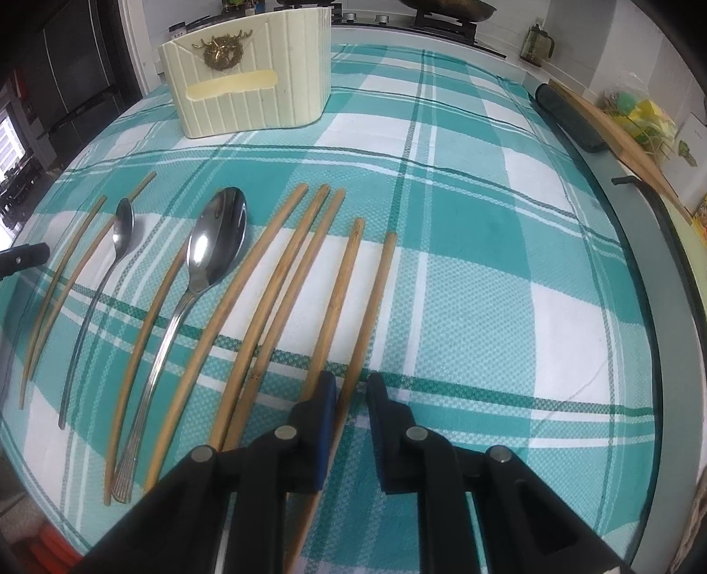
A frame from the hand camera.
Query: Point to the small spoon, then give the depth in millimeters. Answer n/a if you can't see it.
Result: (122, 226), 141 mm
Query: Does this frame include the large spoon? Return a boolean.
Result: true
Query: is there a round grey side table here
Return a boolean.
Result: false
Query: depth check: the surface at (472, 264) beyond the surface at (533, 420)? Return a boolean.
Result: true
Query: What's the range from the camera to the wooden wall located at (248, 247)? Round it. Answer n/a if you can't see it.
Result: n/a
